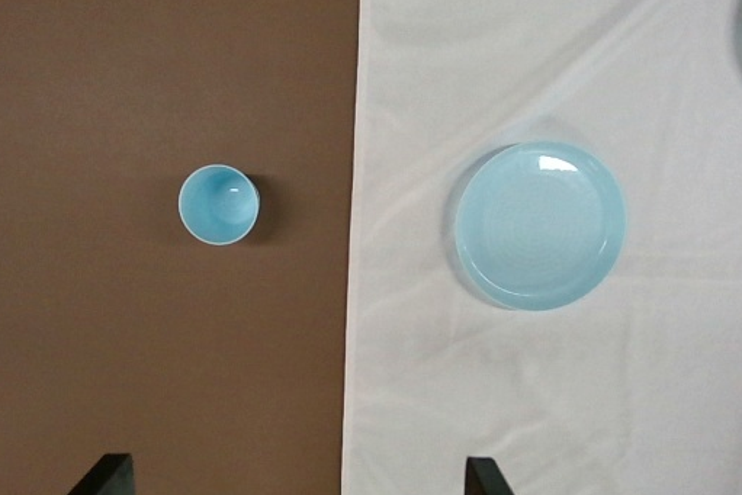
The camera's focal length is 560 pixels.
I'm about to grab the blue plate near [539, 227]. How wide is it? 190 millimetres
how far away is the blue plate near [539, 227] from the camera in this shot 613 millimetres
